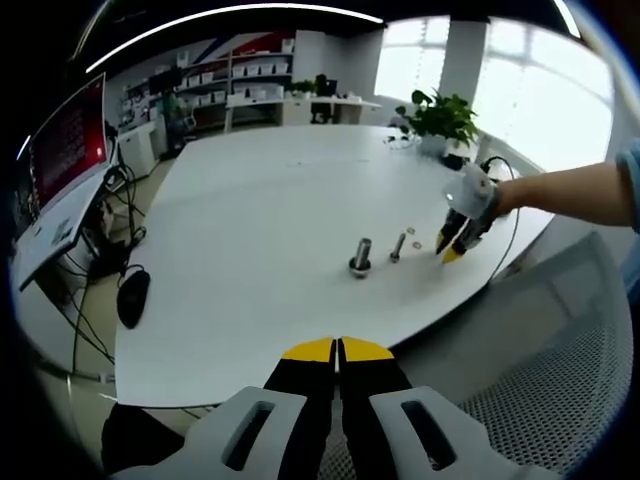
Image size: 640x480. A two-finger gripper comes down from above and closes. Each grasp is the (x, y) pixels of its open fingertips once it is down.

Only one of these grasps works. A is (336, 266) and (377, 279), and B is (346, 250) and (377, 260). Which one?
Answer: B

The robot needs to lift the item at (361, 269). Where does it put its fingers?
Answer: [[345, 252], [378, 260]]

